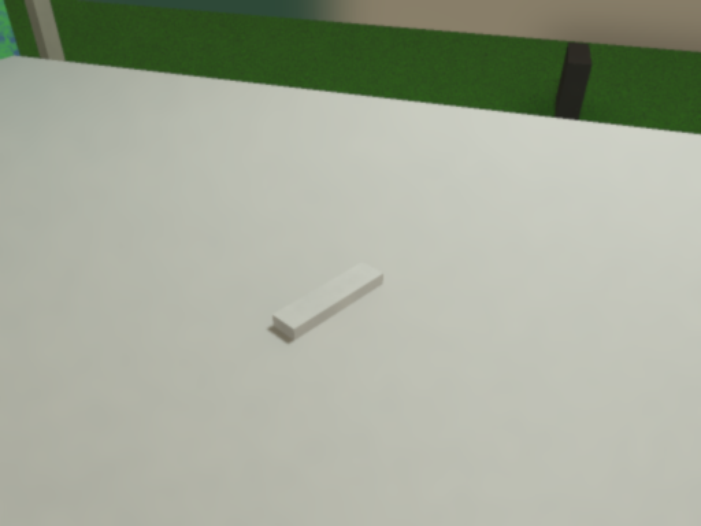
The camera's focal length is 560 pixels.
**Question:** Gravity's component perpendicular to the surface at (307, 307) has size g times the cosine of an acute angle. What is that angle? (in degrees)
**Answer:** 0°

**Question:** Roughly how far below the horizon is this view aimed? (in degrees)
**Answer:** 34°

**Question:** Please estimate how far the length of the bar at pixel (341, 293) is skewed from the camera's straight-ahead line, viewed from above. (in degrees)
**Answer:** 43°

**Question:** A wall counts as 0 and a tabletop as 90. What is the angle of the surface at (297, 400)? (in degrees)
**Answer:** 90°

